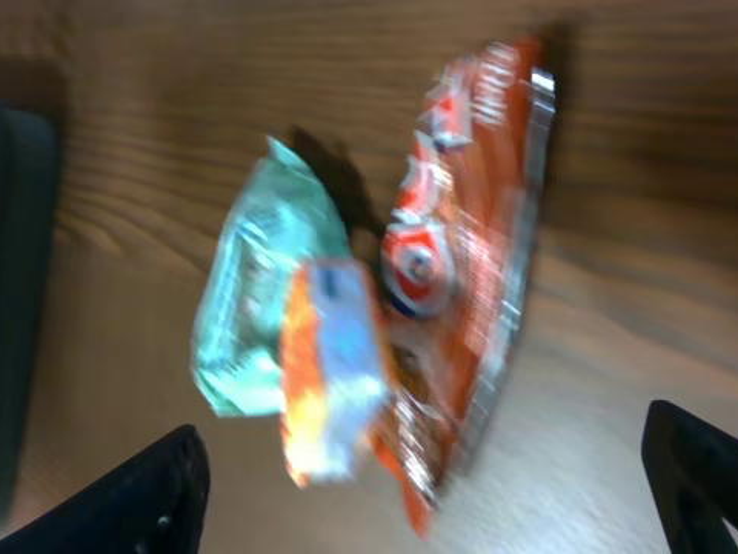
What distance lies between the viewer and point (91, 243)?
0.335m

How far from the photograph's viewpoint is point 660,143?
0.501 ft

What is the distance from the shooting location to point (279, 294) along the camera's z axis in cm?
20.1

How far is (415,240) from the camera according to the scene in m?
0.164

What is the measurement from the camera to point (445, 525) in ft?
0.635

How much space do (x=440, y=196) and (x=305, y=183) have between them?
67 millimetres

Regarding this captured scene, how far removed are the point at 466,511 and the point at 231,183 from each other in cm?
19.0

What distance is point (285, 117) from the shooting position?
0.243m

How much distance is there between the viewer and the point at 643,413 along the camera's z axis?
15.5 centimetres

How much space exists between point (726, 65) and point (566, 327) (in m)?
0.095

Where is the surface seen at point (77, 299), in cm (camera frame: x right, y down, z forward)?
(-19.0, 1.4, 34.3)

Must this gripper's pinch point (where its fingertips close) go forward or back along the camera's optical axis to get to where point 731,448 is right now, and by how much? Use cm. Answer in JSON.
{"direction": "back", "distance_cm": 2.4}

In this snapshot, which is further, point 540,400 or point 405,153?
point 405,153

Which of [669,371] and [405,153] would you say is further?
[405,153]

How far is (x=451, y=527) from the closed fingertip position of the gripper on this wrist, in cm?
11.9

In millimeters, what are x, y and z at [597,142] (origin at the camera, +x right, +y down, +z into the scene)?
(78, -46, 164)

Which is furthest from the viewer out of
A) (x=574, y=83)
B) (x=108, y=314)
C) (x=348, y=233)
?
(x=108, y=314)

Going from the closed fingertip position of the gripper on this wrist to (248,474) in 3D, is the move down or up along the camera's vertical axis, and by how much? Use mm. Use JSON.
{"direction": "down", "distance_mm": 64}

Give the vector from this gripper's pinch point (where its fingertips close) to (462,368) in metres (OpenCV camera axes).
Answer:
(0.024, -0.003, 0.073)

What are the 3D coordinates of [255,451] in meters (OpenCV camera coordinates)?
(-0.055, 0.086, 0.250)

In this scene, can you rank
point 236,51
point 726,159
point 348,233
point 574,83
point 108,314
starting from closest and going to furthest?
1. point 726,159
2. point 574,83
3. point 348,233
4. point 236,51
5. point 108,314

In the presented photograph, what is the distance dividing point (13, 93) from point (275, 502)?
1.208 ft

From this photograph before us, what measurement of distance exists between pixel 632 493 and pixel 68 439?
0.346 metres

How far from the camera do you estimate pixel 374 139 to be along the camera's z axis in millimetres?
214

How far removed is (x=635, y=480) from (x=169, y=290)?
0.246m

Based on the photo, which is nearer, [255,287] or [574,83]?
[574,83]

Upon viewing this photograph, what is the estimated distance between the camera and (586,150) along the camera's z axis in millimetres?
166
